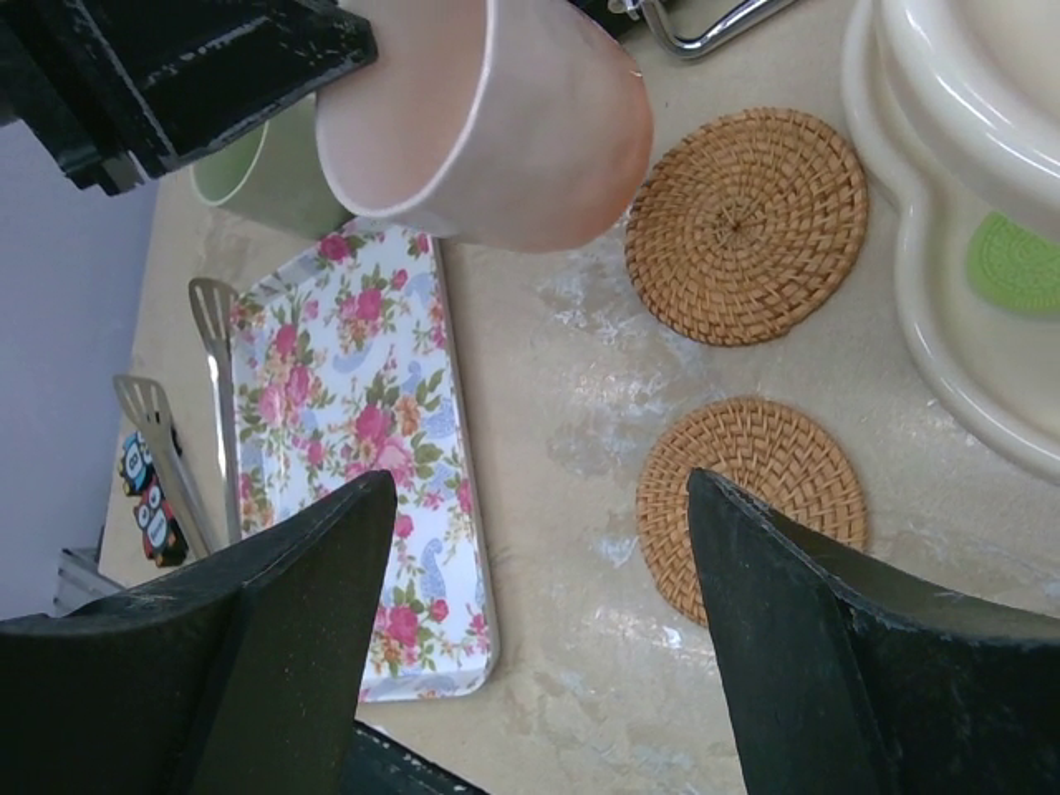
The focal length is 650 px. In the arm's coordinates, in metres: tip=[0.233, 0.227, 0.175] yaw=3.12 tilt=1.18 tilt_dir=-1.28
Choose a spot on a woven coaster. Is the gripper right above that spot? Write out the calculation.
Woven coaster: at (752, 439)
Going straight down, the gripper lands at: (761, 511)
Offset right in the picture ≈ 0.000 m
Offset up in the picture ≈ 0.030 m
Picture right, in the arm's axes = (cos(yaw), sin(yaw)) = (cos(3.12), sin(3.12)) = (-1.000, 0.022)
Picture up, in the arm's axes = (-sin(yaw), cos(yaw)) = (-0.022, -1.000)
Move = offset right × picture right + offset up × picture up = 0.000 × (-1.000, 0.022) + 0.030 × (-0.022, -1.000) = (-0.001, -0.030) m
New position = tip + move = (0.233, 0.227) + (-0.001, -0.030) = (0.232, 0.197) m
Distance to move = √((-0.001)² + (-0.030)²) = 0.030 m
Lined up (within 0.02 m)? 0.030 ≥ 0.02, so no
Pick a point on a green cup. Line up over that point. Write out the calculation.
Green cup: at (267, 178)
Going straight down, the gripper lands at: (761, 511)
Offset right in the picture ≈ -0.244 m
Offset up in the picture ≈ 0.195 m
Picture right, in the arm's axes = (cos(yaw), sin(yaw)) = (cos(3.12), sin(3.12)) = (-1.000, 0.022)
Picture up, in the arm's axes = (-sin(yaw), cos(yaw)) = (-0.022, -1.000)
Move = offset right × picture right + offset up × picture up = -0.244 × (-1.000, 0.022) + 0.195 × (-0.022, -1.000) = (0.240, -0.200) m
New position = tip + move = (0.233, 0.227) + (0.240, -0.200) = (0.473, 0.027) m
Distance to move = √(0.240² + (-0.200)²) = 0.312 m
Lined up already (within 0.02 m)? 0.312 ≥ 0.02, so no
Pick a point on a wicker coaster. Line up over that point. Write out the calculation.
Wicker coaster: at (746, 232)
Going straight down, the gripper lands at: (761, 511)
Offset right in the picture ≈ 0.005 m (measured in the arm's xy plane; from this camera angle, the point appears left of the landing spot)
Offset up in the picture ≈ 0.120 m
Picture right, in the arm's axes = (cos(yaw), sin(yaw)) = (cos(3.12), sin(3.12)) = (-1.000, 0.022)
Picture up, in the arm's axes = (-sin(yaw), cos(yaw)) = (-0.022, -1.000)
Move = offset right × picture right + offset up × picture up = 0.005 × (-1.000, 0.022) + 0.120 × (-0.022, -1.000) = (-0.008, -0.120) m
New position = tip + move = (0.233, 0.227) + (-0.008, -0.120) = (0.225, 0.107) m
Distance to move = √((-0.008)² + (-0.120)²) = 0.120 m
Lined up already (within 0.02 m)? 0.120 ≥ 0.02, so no
